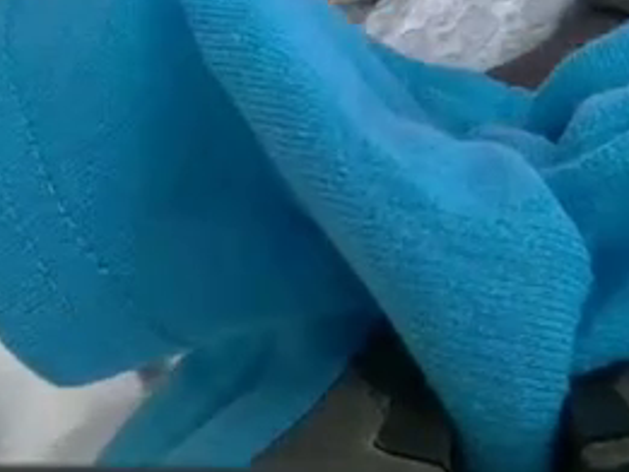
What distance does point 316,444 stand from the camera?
6.3cm

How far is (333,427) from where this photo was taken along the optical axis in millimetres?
65

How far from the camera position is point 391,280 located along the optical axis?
0.257 ft

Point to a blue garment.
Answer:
(316, 193)

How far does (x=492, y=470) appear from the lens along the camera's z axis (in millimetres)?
73

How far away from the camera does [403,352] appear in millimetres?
79

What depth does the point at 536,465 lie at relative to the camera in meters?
0.07
